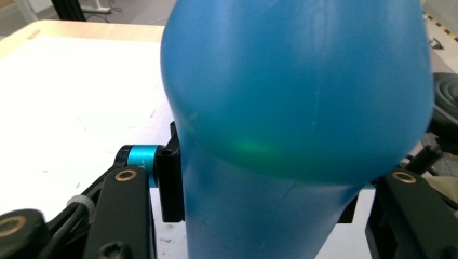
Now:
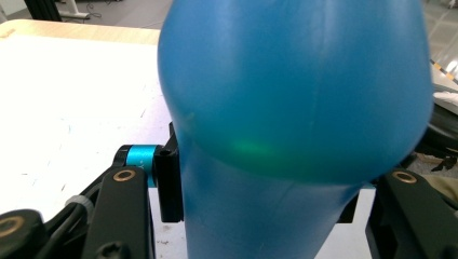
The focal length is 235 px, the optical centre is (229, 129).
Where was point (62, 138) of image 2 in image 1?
[78, 137]
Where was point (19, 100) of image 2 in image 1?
[42, 101]
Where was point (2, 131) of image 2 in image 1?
[27, 130]
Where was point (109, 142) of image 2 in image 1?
[120, 142]
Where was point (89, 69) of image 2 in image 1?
[104, 69]
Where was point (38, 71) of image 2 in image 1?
[58, 72]
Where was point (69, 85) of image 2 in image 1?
[86, 85]
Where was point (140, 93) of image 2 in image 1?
[151, 93]
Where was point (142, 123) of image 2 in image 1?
[151, 123]
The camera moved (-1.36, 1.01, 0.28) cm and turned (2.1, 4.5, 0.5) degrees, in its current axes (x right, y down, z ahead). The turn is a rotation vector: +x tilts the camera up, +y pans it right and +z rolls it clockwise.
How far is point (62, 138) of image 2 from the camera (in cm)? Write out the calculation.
Same point in image 1: (78, 137)
Lens distortion: small
With the camera's turn undone = (78, 137) rotated by (-2.1, -4.5, -0.5) degrees = (50, 148)
Shift in x = 50 - 62 = -12 px
Pixels from centre = 50 - 229 = -179 px
Depth = (focal length * move right - pixels from centre * move ahead) / shift = (235 * (-1.36) - (-179) * 0.28) / (-12) = (-319.6 - (-50.12)) / (-12) = -269.48 / (-12) = 22.5 cm
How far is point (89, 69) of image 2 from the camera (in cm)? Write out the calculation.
Same point in image 1: (104, 69)
Lens distortion: small
With the camera's turn undone = (104, 69) rotated by (-2.1, -4.5, -0.5) degrees = (80, 77)
Shift in x = 80 - 89 = -9 px, too small to triangulate
Estimated depth ~ 33.1 cm
